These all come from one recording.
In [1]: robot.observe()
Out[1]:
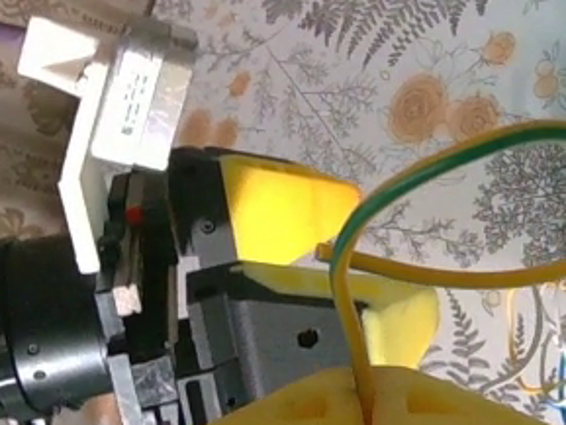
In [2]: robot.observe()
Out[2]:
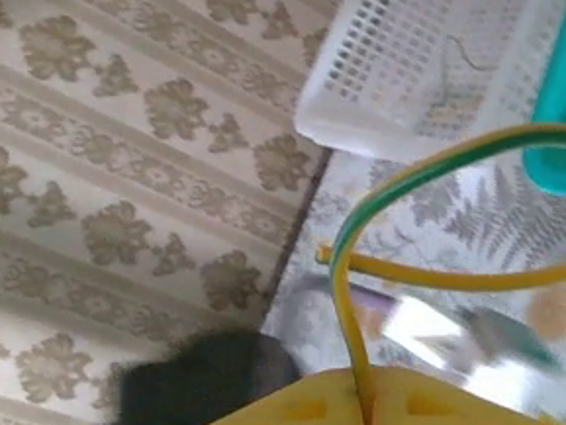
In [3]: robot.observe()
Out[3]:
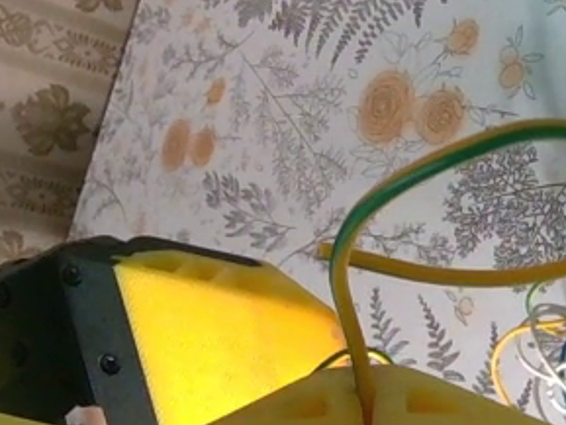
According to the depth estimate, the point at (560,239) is 294 millimeters from the camera.
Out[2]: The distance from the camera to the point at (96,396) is 812 millimeters.
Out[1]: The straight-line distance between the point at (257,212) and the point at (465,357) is 120 millimeters.
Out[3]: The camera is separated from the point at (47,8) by 708 millimeters.
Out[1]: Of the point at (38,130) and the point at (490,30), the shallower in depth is the point at (490,30).
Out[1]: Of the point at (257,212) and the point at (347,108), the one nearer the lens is the point at (257,212).
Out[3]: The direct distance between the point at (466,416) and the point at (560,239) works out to 234 millimeters.
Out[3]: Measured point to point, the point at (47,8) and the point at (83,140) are 128 millimeters apart.
